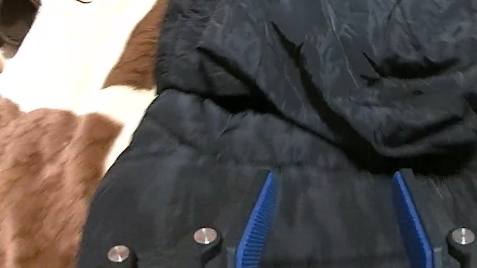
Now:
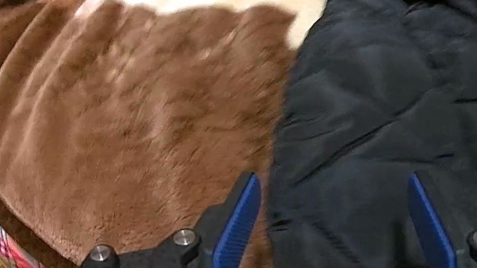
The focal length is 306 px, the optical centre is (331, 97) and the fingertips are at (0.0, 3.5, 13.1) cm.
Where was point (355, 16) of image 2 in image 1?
[152, 150]
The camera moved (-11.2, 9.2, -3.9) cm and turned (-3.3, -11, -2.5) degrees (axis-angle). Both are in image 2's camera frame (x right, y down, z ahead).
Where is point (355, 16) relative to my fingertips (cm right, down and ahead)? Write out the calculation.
Same point in image 1: (152, 150)
Lens distortion: too large to triangulate
Depth: about 26.0 cm
Right of the camera = (x - centre x) * depth / focal length = (355 - 331) * 26.0 / 306 = 2.0 cm
Down from the camera = (y - centre y) * depth / focal length = (16 - 97) * 26.0 / 306 = -6.9 cm
From the fingertips = (right, down, depth) - fingertips = (2.0, -6.9, 26.0) - (0.0, 3.5, 13.1) = (2.0, -10.4, 12.9) cm
Between the fingers? no
